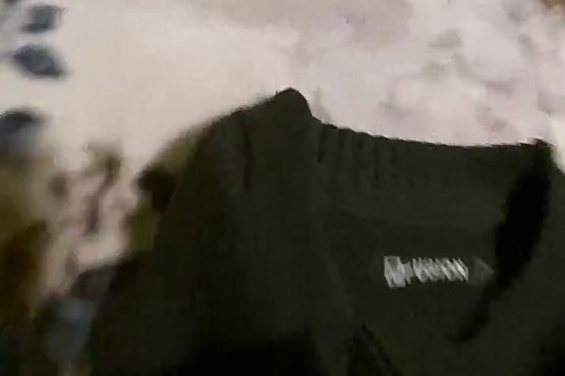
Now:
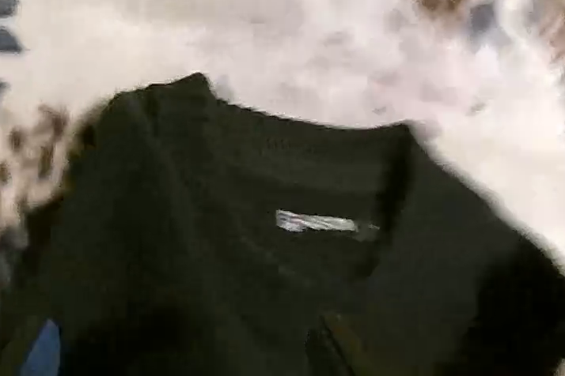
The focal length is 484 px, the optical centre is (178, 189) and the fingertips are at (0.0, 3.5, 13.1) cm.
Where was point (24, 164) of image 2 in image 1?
[72, 217]
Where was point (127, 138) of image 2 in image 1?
[210, 181]
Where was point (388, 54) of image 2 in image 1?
[505, 54]
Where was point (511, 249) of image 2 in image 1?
out of view
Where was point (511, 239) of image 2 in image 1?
out of view
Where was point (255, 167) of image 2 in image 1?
[362, 208]
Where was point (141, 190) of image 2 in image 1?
[223, 246]
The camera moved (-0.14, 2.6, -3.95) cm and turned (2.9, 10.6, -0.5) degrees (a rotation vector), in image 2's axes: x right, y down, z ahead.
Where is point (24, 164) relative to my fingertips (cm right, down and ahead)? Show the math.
Match in image 1: (72, 217)
Lens distortion: small
Without the rotation = (72, 217) rotated by (-2.9, -10.6, 0.5) degrees = (-28, 243)
Parallax in y = 243 - 164 = 79 px
Pixels from centre = 243 - 189 = 54 px
Depth = (focal length * move down - pixels from centre * move ahead) / parallax = (484 * 2.6 - 54 * (-3.95)) / 79 = (1258.4 - (-213.3)) / 79 = 1471.7 / 79 = 18.6 cm
Right of the camera ~ -6.1 cm
Down from the camera ~ -1.0 cm
Offset = (right, down, depth) - fingertips = (-6.1, -1.0, 18.6) - (0.0, 3.5, 13.1) = (-6.1, -4.5, 5.5) cm
If I closed now, would that point be between the fingertips? no
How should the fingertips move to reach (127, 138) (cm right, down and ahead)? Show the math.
Match in image 1: (210, 181)
Lens distortion: small
Without the rotation = (210, 181) rotated by (-2.9, -10.6, 0.5) degrees = (120, 205)
Parallax in y = 205 - 138 = 67 px
Pixels from centre = 205 - 189 = 16 px
Depth = (focal length * move down - pixels from centre * move ahead) / parallax = (484 * 2.6 - 16 * (-3.95)) / 67 = (1258.4 - (-63.2)) / 67 = 1321.6 / 67 = 19.7 cm
Right of the camera = (x - centre x) * depth / focal length = (127 - 178) * 19.7 / 484 = -2.1 cm
Down from the camera = (y - centre y) * depth / focal length = (138 - 189) * 19.7 / 484 = -2.1 cm
Offset = (right, down, depth) - fingertips = (-2.1, -2.1, 19.7) - (0.0, 3.5, 13.1) = (-2.1, -5.6, 6.6) cm
If I closed now, would that point be between the fingertips? no
